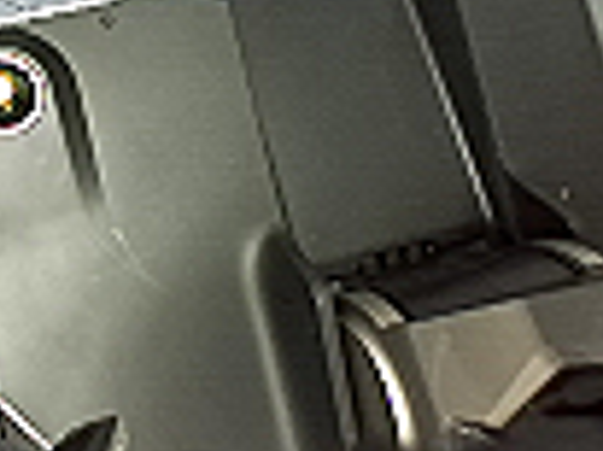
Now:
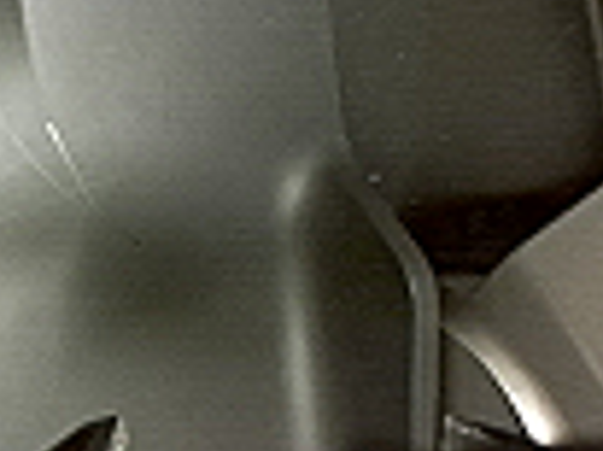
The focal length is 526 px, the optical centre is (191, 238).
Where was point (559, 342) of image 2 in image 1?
[387, 318]
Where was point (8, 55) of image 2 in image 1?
[93, 196]
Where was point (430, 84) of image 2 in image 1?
[345, 178]
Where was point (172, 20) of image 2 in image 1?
[176, 167]
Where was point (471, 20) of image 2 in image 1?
[369, 135]
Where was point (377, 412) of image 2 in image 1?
[313, 377]
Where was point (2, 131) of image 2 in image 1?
[92, 235]
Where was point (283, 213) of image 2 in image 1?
[246, 265]
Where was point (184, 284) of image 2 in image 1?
[194, 309]
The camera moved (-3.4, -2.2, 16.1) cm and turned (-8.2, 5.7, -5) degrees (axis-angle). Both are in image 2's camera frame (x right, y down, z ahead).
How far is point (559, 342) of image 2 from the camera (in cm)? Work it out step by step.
In image 1: (387, 318)
Lens distortion: small
Without the rotation = (387, 318) rotated by (8.2, -5.7, 5) degrees = (323, 255)
Parallax in x = 323 - 559 = -236 px
Pixels from centre = 323 - 191 = 132 px
Depth = (focal length * move right - pixels from centre * move ahead) / parallax = (526 * (-3.4) - 132 * 16.1) / (-236) = (-1788.4 - 2125.2) / (-236) = -3913.6 / (-236) = 16.6 cm
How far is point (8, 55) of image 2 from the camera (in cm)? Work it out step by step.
In image 1: (93, 196)
Lens distortion: small
Without the rotation = (93, 196) rotated by (8.2, -5.7, 5) degrees = (42, 106)
Parallax in y = 106 - 55 = 51 px
Pixels from centre = 106 - 238 = -132 px
Depth = (focal length * move down - pixels from centre * move ahead) / parallax = (526 * (-2.2) - (-132) * 16.1) / 51 = (-1157.2 - (-2125.2)) / 51 = 968 / 51 = 19.0 cm
